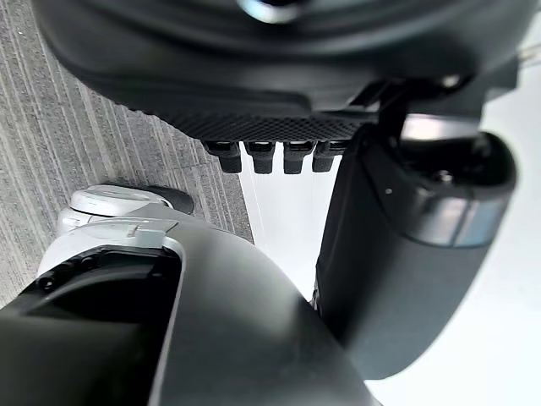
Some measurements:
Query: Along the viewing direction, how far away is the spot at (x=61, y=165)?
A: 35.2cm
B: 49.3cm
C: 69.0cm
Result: B: 49.3cm
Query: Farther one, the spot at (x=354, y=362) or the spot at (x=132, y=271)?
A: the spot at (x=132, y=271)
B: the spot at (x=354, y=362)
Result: A: the spot at (x=132, y=271)
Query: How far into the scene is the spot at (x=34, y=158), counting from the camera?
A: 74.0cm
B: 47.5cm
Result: B: 47.5cm
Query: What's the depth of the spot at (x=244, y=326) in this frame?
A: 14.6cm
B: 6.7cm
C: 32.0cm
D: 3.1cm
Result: B: 6.7cm
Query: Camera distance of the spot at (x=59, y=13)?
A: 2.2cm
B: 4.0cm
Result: B: 4.0cm
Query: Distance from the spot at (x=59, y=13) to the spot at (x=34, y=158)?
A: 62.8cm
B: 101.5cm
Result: A: 62.8cm
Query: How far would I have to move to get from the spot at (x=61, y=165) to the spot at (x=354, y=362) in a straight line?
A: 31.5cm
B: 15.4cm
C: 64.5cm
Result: C: 64.5cm
